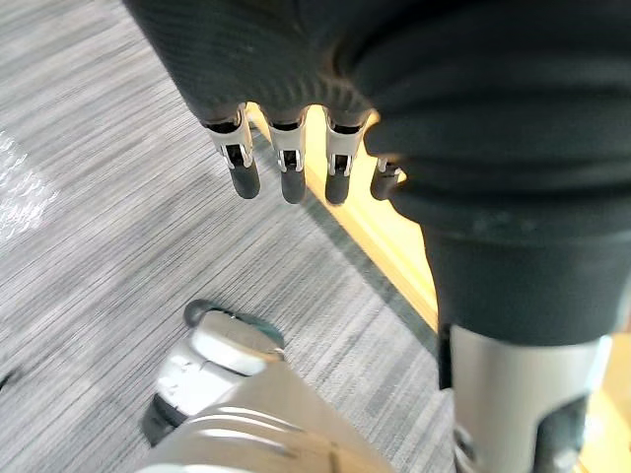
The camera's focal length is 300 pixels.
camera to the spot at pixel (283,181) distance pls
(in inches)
The spot at pixel (283,181) sits about 7.2 inches away.

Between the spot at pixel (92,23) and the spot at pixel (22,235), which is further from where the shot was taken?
The spot at pixel (92,23) is deeper.

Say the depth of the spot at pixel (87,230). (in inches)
18.5 inches from the camera.

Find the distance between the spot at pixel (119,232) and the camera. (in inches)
It's 18.9 inches away.

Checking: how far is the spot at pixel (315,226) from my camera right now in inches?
I'd estimate 22.6 inches.

